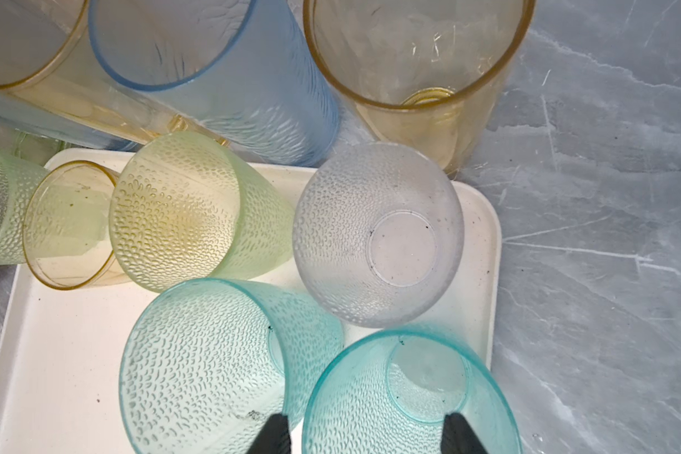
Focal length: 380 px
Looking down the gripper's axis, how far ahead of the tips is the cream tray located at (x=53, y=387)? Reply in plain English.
6 in forward.
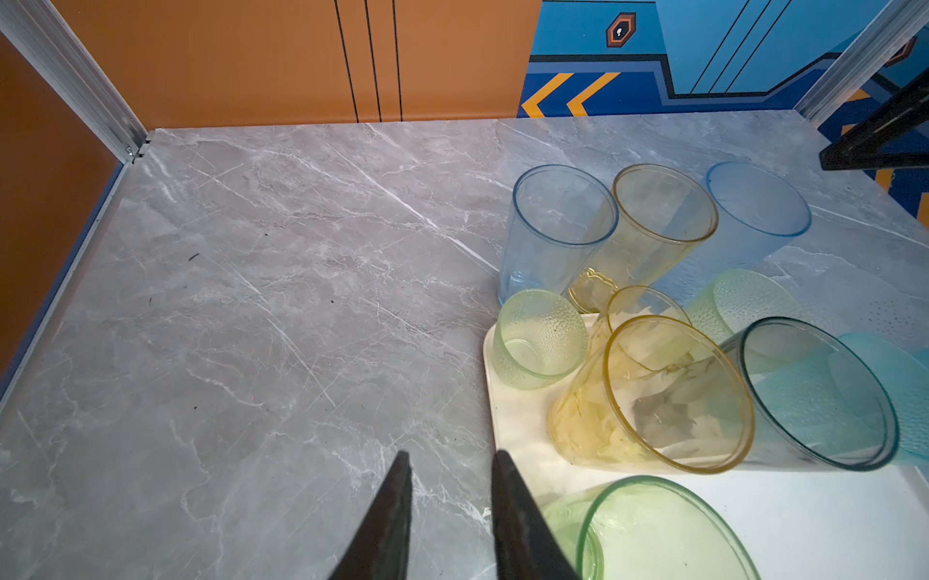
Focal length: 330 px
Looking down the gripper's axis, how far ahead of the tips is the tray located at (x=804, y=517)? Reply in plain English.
4 in forward.
